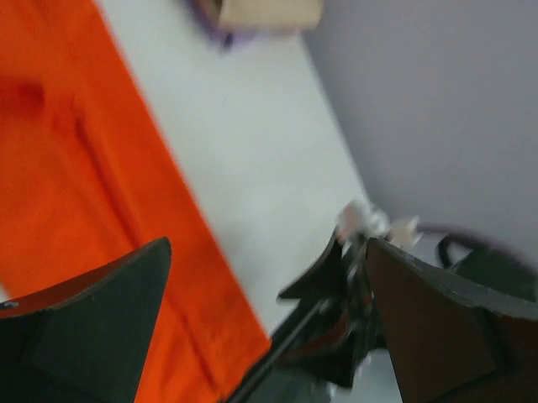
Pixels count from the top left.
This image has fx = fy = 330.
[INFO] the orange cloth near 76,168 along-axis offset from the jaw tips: 16.4 centimeters
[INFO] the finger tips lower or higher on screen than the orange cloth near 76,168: lower
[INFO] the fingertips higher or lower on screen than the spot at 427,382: higher
